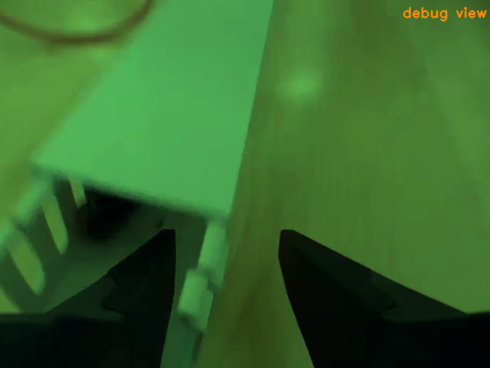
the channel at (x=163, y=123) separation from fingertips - 4.5 centimeters.
